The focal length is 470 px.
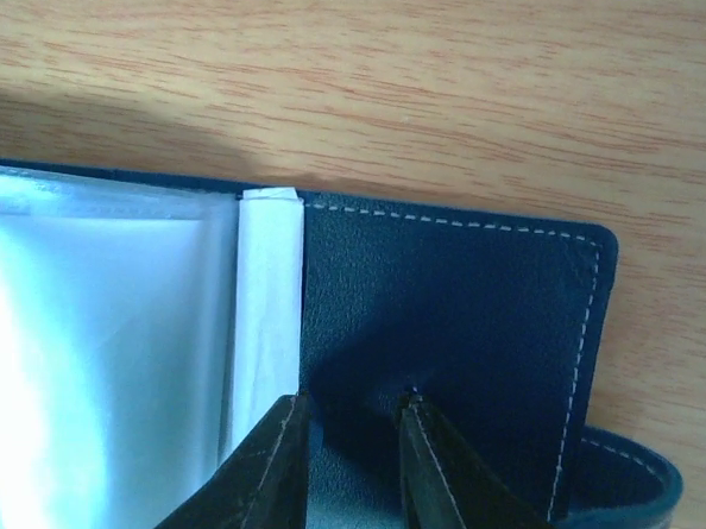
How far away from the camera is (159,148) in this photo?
10.2 centimetres

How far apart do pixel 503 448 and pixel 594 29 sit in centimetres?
8.4

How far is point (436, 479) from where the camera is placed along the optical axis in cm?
6.4

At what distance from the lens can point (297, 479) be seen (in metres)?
0.086

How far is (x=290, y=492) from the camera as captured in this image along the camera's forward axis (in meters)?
0.083

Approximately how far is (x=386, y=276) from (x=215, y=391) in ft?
0.157

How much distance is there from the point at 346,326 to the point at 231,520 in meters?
0.049

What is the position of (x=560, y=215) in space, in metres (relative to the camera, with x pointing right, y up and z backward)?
(0.040, 0.009, -0.090)

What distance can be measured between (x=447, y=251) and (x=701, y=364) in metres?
0.054

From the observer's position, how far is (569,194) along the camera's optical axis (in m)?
0.089

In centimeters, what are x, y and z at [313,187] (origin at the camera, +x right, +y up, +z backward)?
(-0.8, 1.6, -9.8)

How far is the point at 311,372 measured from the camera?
10.1 centimetres

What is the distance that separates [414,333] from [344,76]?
0.054m

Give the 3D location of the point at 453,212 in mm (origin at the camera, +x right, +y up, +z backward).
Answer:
(19, 10, -90)

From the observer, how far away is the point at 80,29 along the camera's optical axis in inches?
3.97

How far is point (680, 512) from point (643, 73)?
0.288 feet

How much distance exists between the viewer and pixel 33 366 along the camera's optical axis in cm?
10.2

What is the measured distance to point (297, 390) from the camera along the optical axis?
0.338 feet
